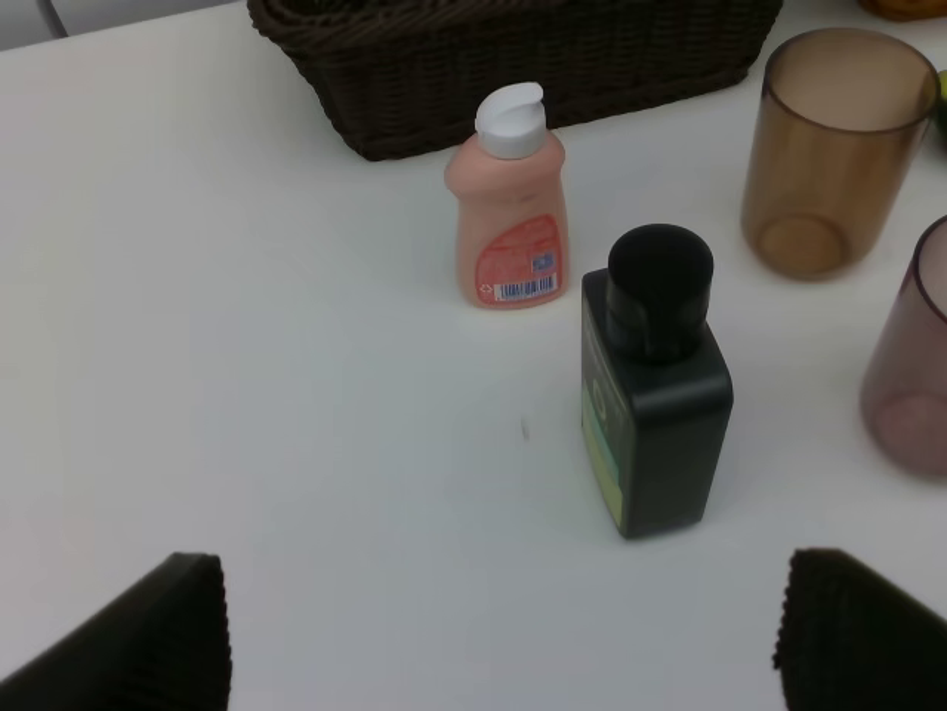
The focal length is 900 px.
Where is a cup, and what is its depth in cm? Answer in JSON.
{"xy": [850, 95], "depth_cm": 41.1}
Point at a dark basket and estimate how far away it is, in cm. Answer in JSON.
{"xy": [403, 73], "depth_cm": 46.6}
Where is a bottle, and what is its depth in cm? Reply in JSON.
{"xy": [656, 376], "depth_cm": 28.9}
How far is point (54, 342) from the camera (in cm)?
46.0
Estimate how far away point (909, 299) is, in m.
0.32
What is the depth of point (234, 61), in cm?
58.2
